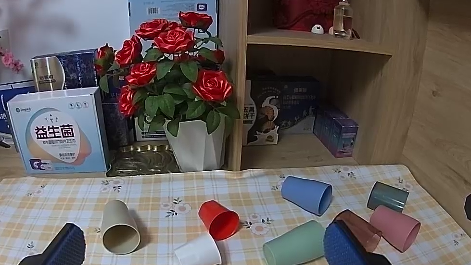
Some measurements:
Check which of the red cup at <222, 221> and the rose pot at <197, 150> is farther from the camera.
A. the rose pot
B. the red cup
A.
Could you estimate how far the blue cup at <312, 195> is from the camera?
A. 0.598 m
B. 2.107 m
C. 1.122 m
A.
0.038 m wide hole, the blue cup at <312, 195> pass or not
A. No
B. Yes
A.
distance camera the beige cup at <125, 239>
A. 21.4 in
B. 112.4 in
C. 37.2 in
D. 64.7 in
A.
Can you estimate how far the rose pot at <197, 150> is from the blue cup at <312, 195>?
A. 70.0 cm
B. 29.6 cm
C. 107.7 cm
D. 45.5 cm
B.
